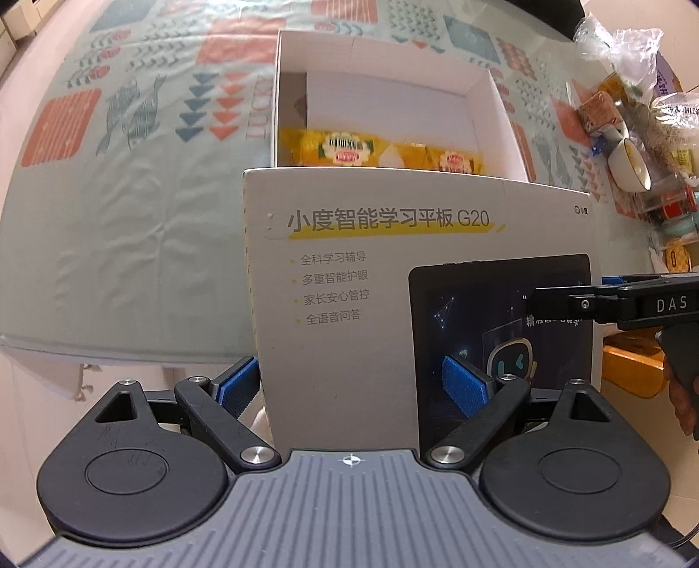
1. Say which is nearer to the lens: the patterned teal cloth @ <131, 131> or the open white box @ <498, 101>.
the patterned teal cloth
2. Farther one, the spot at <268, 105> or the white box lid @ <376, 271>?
the spot at <268, 105>
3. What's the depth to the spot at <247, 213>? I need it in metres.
roughly 0.121 m
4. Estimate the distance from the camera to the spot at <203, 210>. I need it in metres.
roughly 0.262 m
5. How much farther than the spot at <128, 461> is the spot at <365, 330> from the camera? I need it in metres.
roughly 0.083 m
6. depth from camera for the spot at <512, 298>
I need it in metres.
roughly 0.157 m
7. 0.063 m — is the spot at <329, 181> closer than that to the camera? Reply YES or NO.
NO
